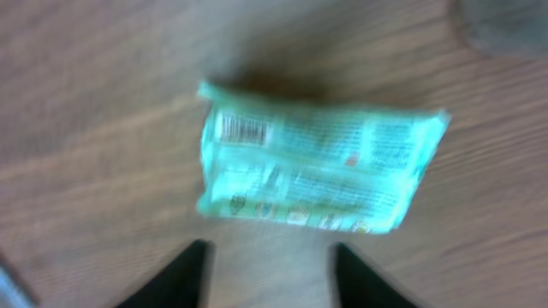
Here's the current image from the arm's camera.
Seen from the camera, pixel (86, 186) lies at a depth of 18.2 centimeters.
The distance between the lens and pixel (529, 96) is 15.7 centimeters.
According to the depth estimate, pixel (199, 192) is 18.4 centimeters from the camera.
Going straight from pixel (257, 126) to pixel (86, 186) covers 12.8 centimeters.
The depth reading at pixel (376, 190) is 15.3 centimeters.
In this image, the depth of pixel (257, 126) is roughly 14.0 centimeters.
